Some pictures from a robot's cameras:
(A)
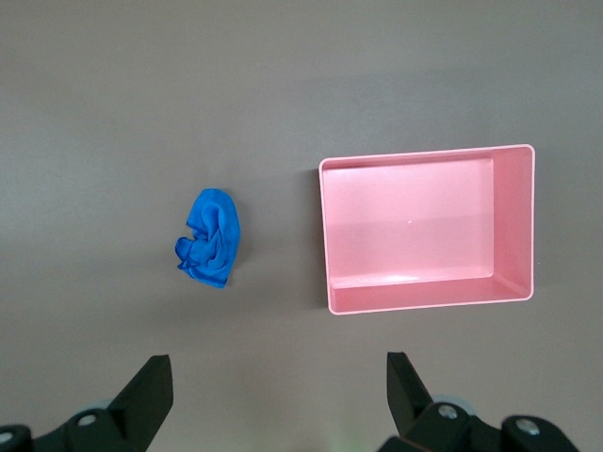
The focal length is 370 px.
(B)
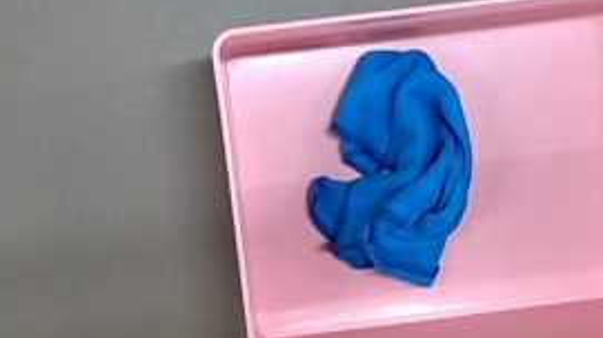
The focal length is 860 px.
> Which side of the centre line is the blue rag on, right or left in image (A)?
left
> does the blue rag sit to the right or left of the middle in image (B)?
right
